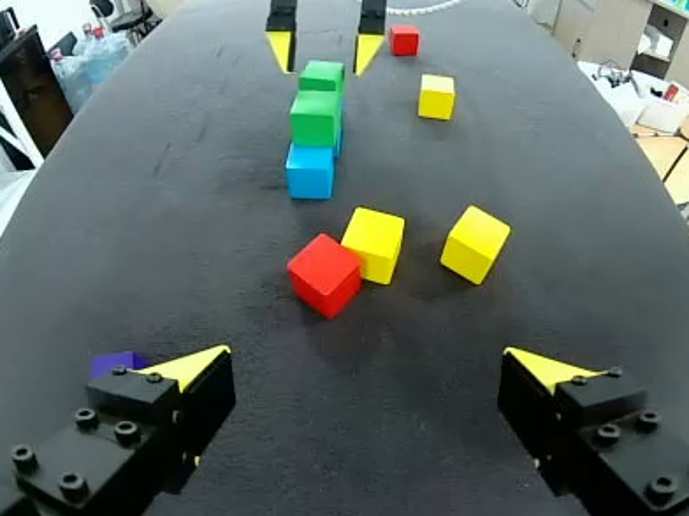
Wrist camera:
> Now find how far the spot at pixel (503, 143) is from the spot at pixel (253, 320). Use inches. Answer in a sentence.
distance from the spot at pixel (253, 320) to the spot at pixel (503, 143) is roughly 10.1 inches
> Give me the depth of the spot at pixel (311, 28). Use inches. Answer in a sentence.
The camera sees the spot at pixel (311, 28) at a depth of 17.6 inches.
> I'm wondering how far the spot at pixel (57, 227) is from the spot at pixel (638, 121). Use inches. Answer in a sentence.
As the crow flies, the spot at pixel (638, 121) to the spot at pixel (57, 227) is 94.0 inches.
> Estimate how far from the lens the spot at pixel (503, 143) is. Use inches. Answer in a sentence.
From the viewpoint of this photo, the spot at pixel (503, 143) is 11.8 inches away.
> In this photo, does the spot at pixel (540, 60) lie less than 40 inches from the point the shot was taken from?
Yes.
